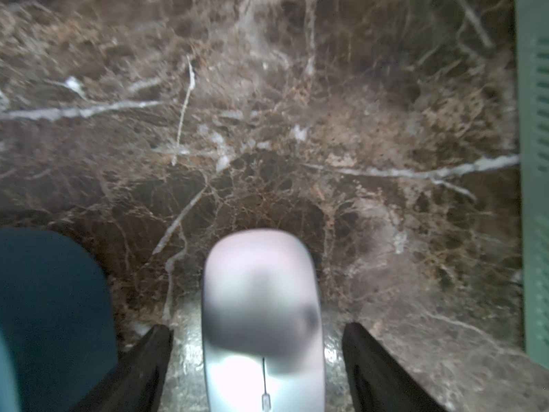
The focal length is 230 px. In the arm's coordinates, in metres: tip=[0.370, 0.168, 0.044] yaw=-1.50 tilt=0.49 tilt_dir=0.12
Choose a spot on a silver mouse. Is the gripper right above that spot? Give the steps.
Silver mouse: pixel (263, 321)
Spot straight below the gripper: (254, 328)
Gap right in the image ≈ 0.004 m
Gap up in the image ≈ 0.002 m
Image right, in the arm's axes = (cos(yaw), sin(yaw)) = (cos(-1.50), sin(-1.50)) = (0.071, -0.997)
Image up, in the arm's axes = (-sin(yaw), cos(yaw)) = (0.997, 0.071)
Move = gap right × image right + gap up × image up = 0.004 × (0.071, -0.997) + 0.002 × (0.997, 0.071) = (0.002, -0.004) m
Goal = tip + move = (0.370, 0.168) + (0.002, -0.004) = (0.372, 0.164) m
Distance to move = √(0.002² + (-0.004)²) = 0.004 m
Lined up (within 0.02 m)? 0.004 < 0.02, so yes
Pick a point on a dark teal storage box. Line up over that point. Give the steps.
Dark teal storage box: pixel (15, 303)
Spot straight below the gripper: (254, 328)
Gap right in the image ≈ -0.074 m
Gap up in the image ≈ 0.021 m
Image right, in the arm's axes = (cos(yaw), sin(yaw)) = (cos(-1.50), sin(-1.50)) = (0.071, -0.997)
Image up, in the arm's axes = (-sin(yaw), cos(yaw)) = (0.997, 0.071)
Move = gap right × image right + gap up × image up = -0.074 × (0.071, -0.997) + 0.021 × (0.997, 0.071) = (0.016, 0.075) m
Goal = tip + move = (0.370, 0.168) + (0.016, 0.075) = (0.386, 0.243) m
Distance to move = √(0.016² + 0.075²) = 0.077 m
Already lined up (within 0.02 m)? 0.077 ≥ 0.02, so no
